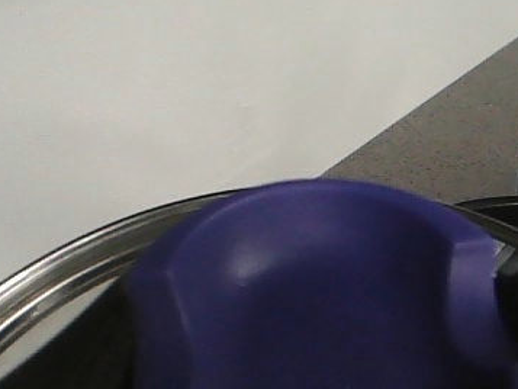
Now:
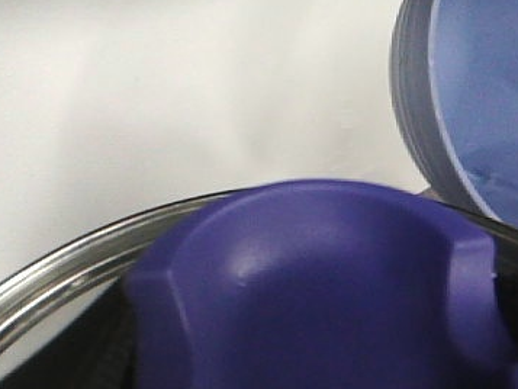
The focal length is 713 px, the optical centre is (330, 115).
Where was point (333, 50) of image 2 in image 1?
[219, 27]
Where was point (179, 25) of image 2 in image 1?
[31, 15]
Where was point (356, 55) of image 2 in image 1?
[246, 31]
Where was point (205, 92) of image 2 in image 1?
[75, 84]
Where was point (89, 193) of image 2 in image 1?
out of view
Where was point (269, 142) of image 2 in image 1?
[159, 131]
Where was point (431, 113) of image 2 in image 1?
moved
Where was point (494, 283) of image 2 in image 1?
on the gripper
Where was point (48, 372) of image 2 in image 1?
on the gripper
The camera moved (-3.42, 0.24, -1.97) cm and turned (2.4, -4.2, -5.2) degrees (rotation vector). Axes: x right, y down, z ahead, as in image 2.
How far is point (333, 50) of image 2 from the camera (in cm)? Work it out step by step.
In image 1: (219, 27)
Lens distortion: small
With the camera's turn undone = (219, 27) rotated by (-2.4, 4.2, 5.2) degrees = (279, 51)
Shift in x = 279 - 333 = -54 px
Pixels from centre = 279 - 330 = -51 px
Depth = (focal length * move right - pixels from centre * move ahead) / shift = (713 * (-3.42) - (-51) * (-1.97)) / (-54) = (-2438.46 - 100.47) / (-54) = -2538.93 / (-54) = 47.0 cm
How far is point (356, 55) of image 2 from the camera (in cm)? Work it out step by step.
In image 1: (246, 31)
Lens distortion: small
With the camera's turn undone = (246, 31) rotated by (-2.4, 4.2, 5.2) degrees = (305, 57)
Shift in x = 305 - 356 = -51 px
Pixels from centre = 305 - 330 = -25 px
Depth = (focal length * move right - pixels from centre * move ahead) / shift = (713 * (-3.42) - (-25) * (-1.97)) / (-51) = (-2438.46 - 49.25) / (-51) = -2487.71 / (-51) = 48.8 cm
